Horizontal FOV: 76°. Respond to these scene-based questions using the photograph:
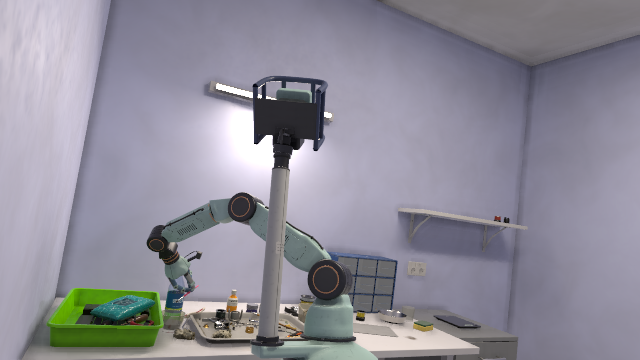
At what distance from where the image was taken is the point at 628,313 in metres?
2.303

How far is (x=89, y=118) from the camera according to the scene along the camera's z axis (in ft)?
5.916

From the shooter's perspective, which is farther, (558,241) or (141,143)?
(558,241)

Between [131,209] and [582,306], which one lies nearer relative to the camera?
[131,209]

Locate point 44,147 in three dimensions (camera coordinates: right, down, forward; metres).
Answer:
(-0.626, -0.074, 0.924)

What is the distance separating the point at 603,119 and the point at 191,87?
2.512m

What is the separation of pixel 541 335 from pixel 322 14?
250.7 cm

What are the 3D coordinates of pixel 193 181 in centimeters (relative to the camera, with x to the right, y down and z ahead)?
(-62.1, 0.7, 199.7)

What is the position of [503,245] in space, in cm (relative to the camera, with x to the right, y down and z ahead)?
(133.6, 47.7, 296.4)

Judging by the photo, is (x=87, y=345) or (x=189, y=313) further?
(x=189, y=313)

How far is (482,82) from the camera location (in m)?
2.899

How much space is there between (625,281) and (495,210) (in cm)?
85.2

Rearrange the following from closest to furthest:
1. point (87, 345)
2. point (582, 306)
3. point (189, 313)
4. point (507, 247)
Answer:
1. point (87, 345)
2. point (189, 313)
3. point (582, 306)
4. point (507, 247)

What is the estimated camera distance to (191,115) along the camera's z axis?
1999 millimetres

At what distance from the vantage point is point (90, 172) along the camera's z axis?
1.801 m

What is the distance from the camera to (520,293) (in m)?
2.912

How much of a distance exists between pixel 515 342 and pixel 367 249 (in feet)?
3.053

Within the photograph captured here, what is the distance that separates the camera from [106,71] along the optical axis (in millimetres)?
1837

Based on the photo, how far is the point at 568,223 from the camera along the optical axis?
268.7cm

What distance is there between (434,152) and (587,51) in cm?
126.5

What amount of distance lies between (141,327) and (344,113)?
1564 mm

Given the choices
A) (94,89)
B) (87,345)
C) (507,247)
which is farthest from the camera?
(507,247)

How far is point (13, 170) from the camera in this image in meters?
0.692
